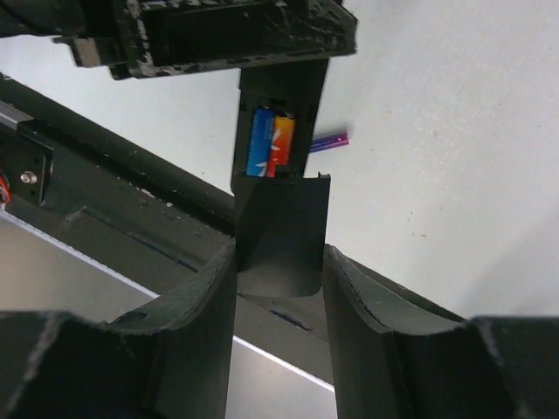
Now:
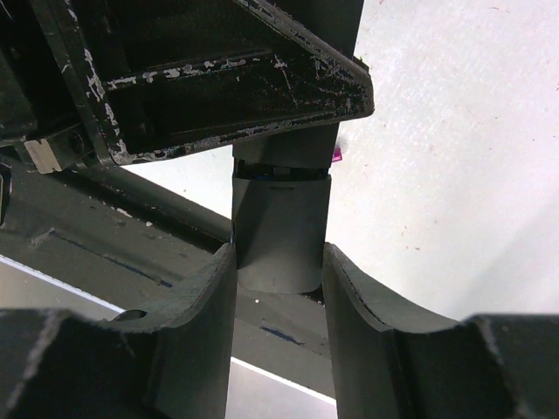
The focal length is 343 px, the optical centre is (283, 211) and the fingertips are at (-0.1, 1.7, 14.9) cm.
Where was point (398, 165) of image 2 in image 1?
[403, 150]
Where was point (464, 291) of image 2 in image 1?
[473, 280]
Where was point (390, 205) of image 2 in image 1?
[396, 190]
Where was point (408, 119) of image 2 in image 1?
[412, 105]
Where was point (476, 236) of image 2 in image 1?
[483, 224]
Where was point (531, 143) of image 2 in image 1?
[537, 130]
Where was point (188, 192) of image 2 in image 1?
[205, 174]
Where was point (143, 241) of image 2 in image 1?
[164, 221]
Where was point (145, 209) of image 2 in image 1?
[167, 191]
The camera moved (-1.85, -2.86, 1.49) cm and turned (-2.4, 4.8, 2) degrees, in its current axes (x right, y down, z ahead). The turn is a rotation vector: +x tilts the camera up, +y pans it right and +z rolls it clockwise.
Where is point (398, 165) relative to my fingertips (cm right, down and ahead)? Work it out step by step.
Match in image 1: (403, 150)
Lens distortion: small
Without the rotation = (403, 150) rotated by (2.4, -4.8, -2) degrees = (370, 133)
Parallax in y = 133 - 165 = -32 px
Pixels from centre = 133 - 211 = -78 px
Depth = (focal length * move down - pixels from centre * move ahead) / parallax = (343 * (-2.86) - (-78) * 1.49) / (-32) = (-980.98 - (-116.22)) / (-32) = -864.76 / (-32) = 27.0 cm
Right of the camera = (x - centre x) * depth / focal length = (398 - 283) * 27.0 / 343 = 9.1 cm
Down from the camera = (y - centre y) * depth / focal length = (165 - 211) * 27.0 / 343 = -3.6 cm
Offset = (right, down, depth) - fingertips = (9.1, -3.6, 27.0) - (-0.1, 1.7, 14.9) = (9.2, -5.3, 12.1) cm
If I closed now, would that point be between the fingertips? no
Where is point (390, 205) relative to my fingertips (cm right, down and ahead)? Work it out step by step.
Match in image 1: (396, 190)
Lens distortion: small
Without the rotation = (396, 190) rotated by (2.4, -4.8, -2) degrees = (364, 173)
Parallax in y = 173 - 205 = -32 px
Pixels from centre = 173 - 211 = -38 px
Depth = (focal length * move down - pixels from centre * move ahead) / parallax = (343 * (-2.86) - (-38) * 1.49) / (-32) = (-980.98 - (-56.62)) / (-32) = -924.36 / (-32) = 28.9 cm
Right of the camera = (x - centre x) * depth / focal length = (390 - 283) * 28.9 / 343 = 9.0 cm
Down from the camera = (y - centre y) * depth / focal length = (205 - 211) * 28.9 / 343 = -0.5 cm
Offset = (right, down, depth) - fingertips = (9.0, -0.5, 28.9) - (-0.1, 1.7, 14.9) = (9.1, -2.2, 14.0) cm
If I closed now, would that point be between the fingertips? no
